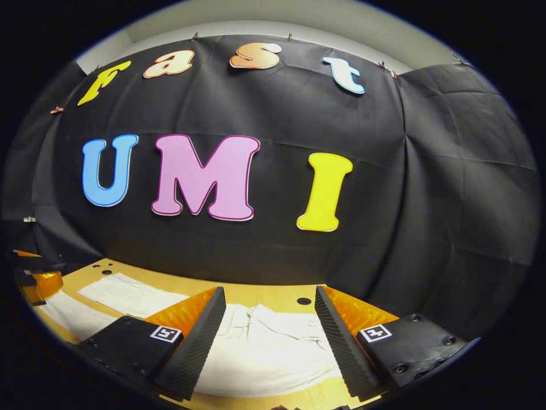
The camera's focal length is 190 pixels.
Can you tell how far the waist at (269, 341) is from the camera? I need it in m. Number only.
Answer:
0.34
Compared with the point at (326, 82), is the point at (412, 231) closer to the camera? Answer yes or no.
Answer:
no
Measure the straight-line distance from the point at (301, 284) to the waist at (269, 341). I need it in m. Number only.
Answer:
0.35
